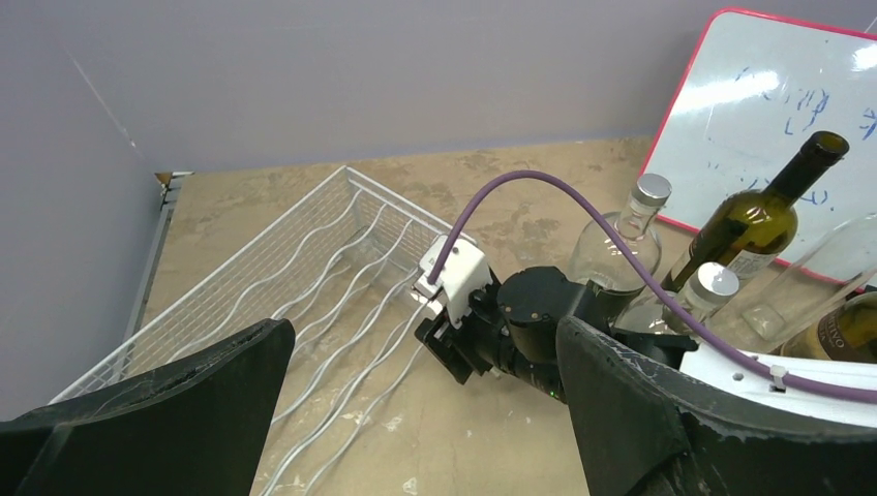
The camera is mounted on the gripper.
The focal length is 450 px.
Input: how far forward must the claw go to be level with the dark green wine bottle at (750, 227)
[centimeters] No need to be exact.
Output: Ignoring sideways offset, the dark green wine bottle at (750, 227) is ahead of the fingertips along the approach axis by 23 cm.
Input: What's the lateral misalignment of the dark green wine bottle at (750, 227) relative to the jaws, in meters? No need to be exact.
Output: Measured sideways from the fingers, the position of the dark green wine bottle at (750, 227) is 0.31 m right.
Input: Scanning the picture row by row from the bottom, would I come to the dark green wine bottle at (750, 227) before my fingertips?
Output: No.
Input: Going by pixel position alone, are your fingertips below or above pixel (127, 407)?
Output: In the picture, the fingertips are above pixel (127, 407).
